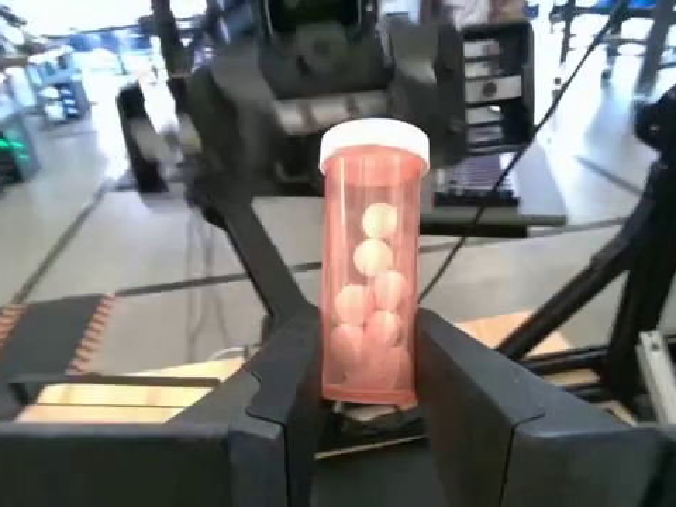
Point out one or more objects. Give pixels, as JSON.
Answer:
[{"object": "clear pink medicine bottle", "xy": [368, 268]}]

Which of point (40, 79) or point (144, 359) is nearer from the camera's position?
point (144, 359)

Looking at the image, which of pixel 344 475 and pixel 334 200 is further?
pixel 344 475

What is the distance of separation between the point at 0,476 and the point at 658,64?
496.9 cm

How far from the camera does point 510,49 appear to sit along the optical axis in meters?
0.205

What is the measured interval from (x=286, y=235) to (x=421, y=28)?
8.648 feet

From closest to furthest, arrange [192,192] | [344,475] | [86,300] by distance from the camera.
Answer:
[192,192] → [344,475] → [86,300]

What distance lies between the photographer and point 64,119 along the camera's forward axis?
4.899 metres

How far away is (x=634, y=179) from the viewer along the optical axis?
2.960 metres

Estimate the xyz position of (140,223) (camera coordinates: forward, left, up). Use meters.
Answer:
(3.026, 1.335, 0.204)

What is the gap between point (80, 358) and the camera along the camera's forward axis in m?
1.932

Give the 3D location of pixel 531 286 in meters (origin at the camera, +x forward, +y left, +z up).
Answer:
(2.133, -0.893, -0.153)

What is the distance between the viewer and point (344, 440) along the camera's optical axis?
0.521m

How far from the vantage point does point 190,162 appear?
0.206 meters

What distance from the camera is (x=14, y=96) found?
4.314 m

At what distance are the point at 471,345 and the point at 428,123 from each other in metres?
0.130

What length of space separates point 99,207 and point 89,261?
825 mm

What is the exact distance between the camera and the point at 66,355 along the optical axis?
6.385ft
